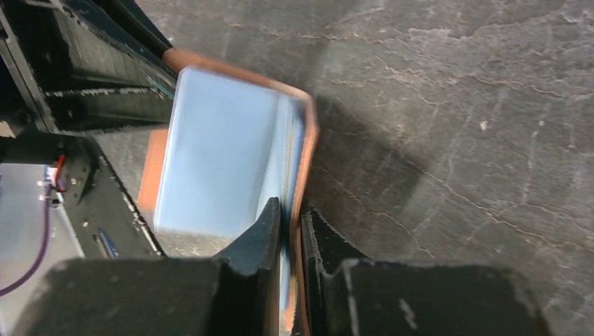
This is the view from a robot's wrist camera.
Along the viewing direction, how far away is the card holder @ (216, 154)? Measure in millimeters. 163 millimeters
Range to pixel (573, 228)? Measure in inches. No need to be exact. 5 inches
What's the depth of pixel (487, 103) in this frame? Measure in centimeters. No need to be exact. 13 centimeters
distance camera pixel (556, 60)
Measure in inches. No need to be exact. 5 inches
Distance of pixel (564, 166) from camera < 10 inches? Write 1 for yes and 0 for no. 1
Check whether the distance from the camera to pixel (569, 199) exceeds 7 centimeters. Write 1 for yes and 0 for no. 1
